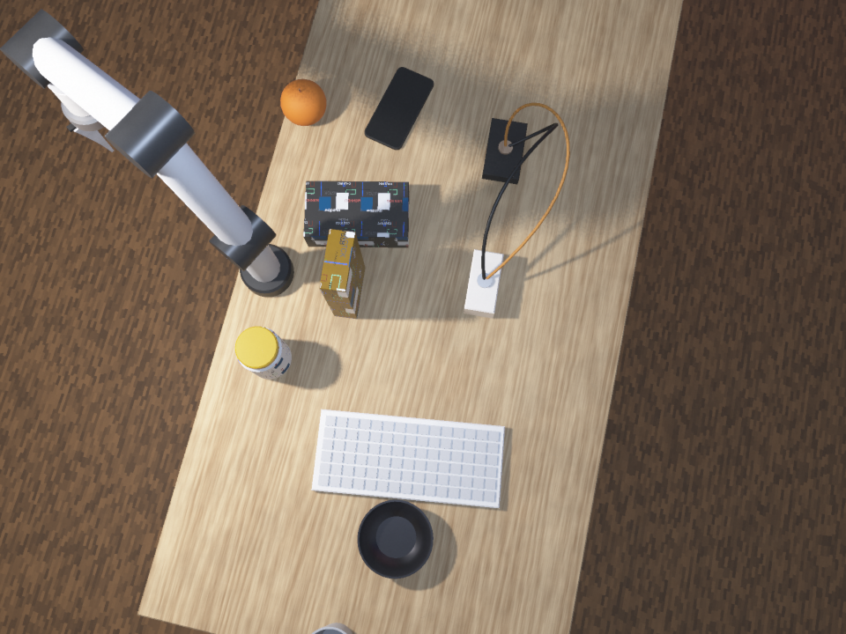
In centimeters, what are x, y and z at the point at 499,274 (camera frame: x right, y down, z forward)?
(12.7, -7.1, 123.5)

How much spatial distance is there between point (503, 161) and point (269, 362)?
0.53m

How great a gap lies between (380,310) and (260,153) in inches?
45.97

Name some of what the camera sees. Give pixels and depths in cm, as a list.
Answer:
- keyboard (409, 458): 119.7 cm
- box (343, 274): 108.1 cm

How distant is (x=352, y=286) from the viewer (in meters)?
1.15

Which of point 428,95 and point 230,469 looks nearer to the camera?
point 230,469

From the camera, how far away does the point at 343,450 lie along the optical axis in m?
1.20

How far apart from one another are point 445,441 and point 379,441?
107mm

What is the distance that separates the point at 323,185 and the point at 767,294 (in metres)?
1.48

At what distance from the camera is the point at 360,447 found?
119.8 centimetres

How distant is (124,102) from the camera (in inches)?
33.09

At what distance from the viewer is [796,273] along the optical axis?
2161 millimetres

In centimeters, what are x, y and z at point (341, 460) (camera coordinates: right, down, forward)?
(-13.1, 23.0, 119.4)

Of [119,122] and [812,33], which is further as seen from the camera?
[812,33]

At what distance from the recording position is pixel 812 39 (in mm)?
2322

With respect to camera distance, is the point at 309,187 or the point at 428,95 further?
the point at 428,95

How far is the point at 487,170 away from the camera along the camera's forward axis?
1.29 metres

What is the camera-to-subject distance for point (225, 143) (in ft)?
7.38
